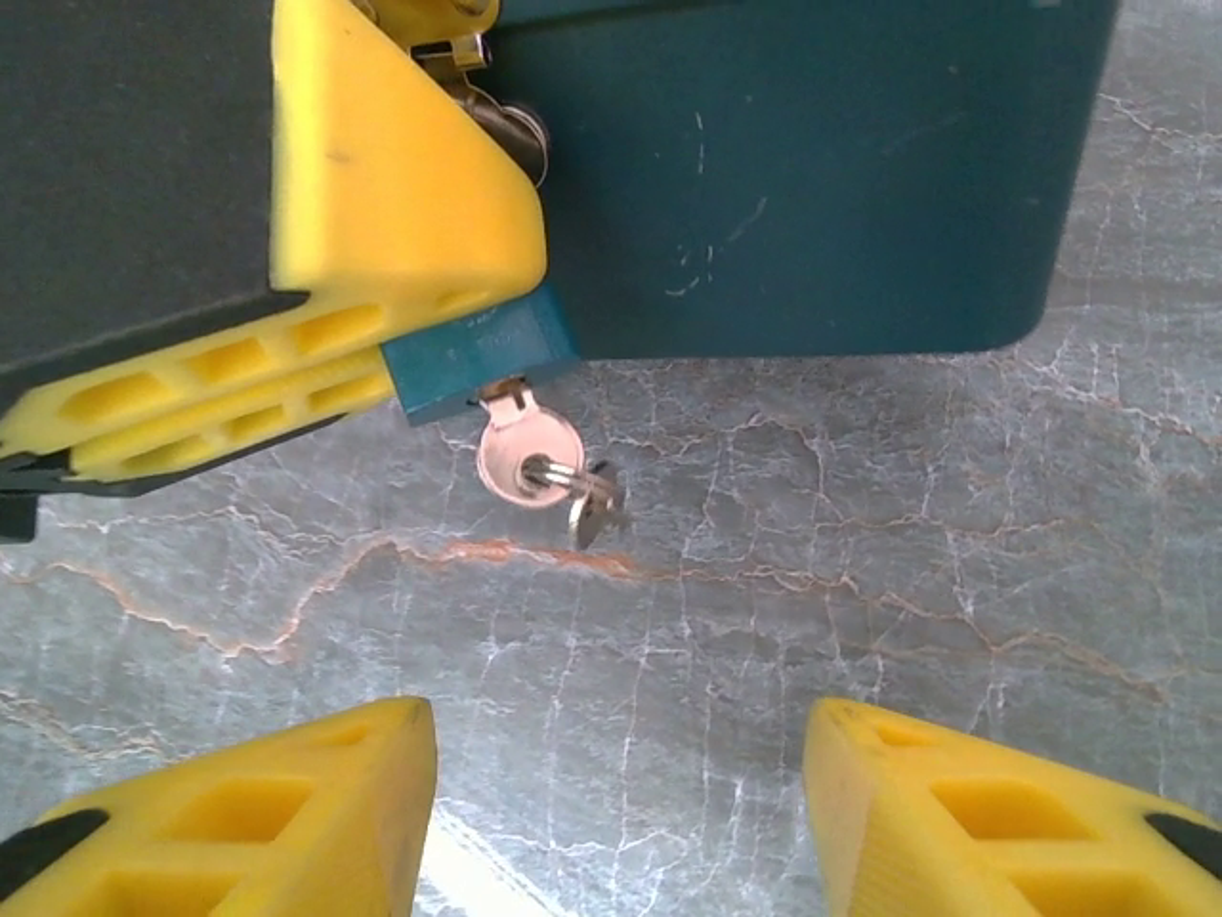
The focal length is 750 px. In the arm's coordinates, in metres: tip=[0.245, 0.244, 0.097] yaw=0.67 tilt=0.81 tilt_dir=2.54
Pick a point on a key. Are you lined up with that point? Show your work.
Key: at (520, 459)
Going straight down, the gripper lands at: (730, 714)
Offset right in the picture ≈ -0.011 m
Offset up in the picture ≈ 0.034 m
Picture right, in the arm's axes = (cos(yaw), sin(yaw)) = (cos(0.67), sin(0.67)) = (0.784, 0.621)
Picture up, in the arm's axes = (-sin(yaw), cos(yaw)) = (-0.621, 0.784)
Move = offset right × picture right + offset up × picture up = -0.011 × (0.784, 0.621) + 0.034 × (-0.621, 0.784) = (-0.030, 0.020) m
New position = tip + move = (0.245, 0.244) + (-0.030, 0.020) = (0.215, 0.264) m
Distance to move = √((-0.030)² + 0.020²) = 0.036 m
Lined up (within 0.02 m)? 0.036 ≥ 0.02, so no
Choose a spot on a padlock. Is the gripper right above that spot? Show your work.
Padlock: at (478, 356)
Going straight down, the gripper lands at: (730, 714)
Offset right in the picture ≈ -0.014 m
Offset up in the picture ≈ 0.047 m
Picture right, in the arm's axes = (cos(yaw), sin(yaw)) = (cos(0.67), sin(0.67)) = (0.784, 0.621)
Picture up, in the arm's axes = (-sin(yaw), cos(yaw)) = (-0.621, 0.784)
Move = offset right × picture right + offset up × picture up = -0.014 × (0.784, 0.621) + 0.047 × (-0.621, 0.784) = (-0.040, 0.028) m
New position = tip + move = (0.245, 0.244) + (-0.040, 0.028) = (0.205, 0.272) m
Distance to move = √((-0.040)² + 0.028²) = 0.049 m
Lined up (within 0.02 m)? 0.049 ≥ 0.02, so no
